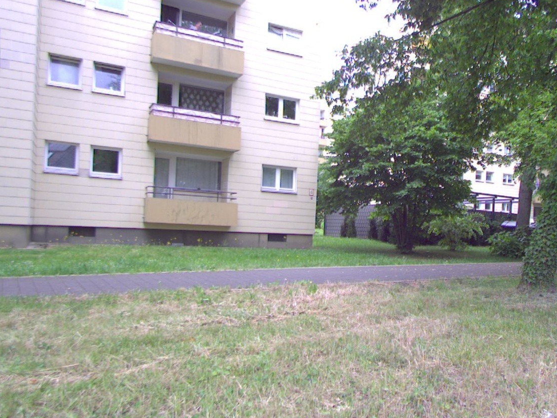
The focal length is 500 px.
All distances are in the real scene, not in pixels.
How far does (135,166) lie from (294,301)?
465 inches

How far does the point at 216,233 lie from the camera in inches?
736

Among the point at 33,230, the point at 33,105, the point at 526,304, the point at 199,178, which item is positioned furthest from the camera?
the point at 199,178

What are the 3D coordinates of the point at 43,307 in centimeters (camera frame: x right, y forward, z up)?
(-272, 625, -112)

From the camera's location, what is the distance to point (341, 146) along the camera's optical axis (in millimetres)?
18187

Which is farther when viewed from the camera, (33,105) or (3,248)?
(33,105)

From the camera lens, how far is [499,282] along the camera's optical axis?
9.93 meters

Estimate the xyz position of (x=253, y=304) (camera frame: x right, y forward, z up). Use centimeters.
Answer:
(-32, 682, -124)

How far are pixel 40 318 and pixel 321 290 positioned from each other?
4.06 meters

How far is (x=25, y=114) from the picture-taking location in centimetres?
1521

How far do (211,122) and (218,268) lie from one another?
7.88 m

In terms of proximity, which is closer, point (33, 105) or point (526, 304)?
point (526, 304)

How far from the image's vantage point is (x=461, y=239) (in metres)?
25.6

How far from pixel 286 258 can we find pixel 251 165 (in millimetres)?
5883

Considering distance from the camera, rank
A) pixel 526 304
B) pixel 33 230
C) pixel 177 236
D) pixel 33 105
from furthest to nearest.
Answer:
pixel 177 236 > pixel 33 230 > pixel 33 105 > pixel 526 304

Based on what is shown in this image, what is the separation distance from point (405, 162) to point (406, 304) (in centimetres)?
1344

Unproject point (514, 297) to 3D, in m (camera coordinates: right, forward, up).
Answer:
(3.82, 7.63, -1.37)

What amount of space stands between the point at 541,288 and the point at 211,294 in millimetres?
5421

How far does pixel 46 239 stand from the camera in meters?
16.8

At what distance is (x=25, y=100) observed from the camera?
15217mm

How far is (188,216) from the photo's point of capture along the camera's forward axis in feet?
57.6

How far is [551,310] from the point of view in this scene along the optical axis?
6603mm

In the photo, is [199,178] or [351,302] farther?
[199,178]
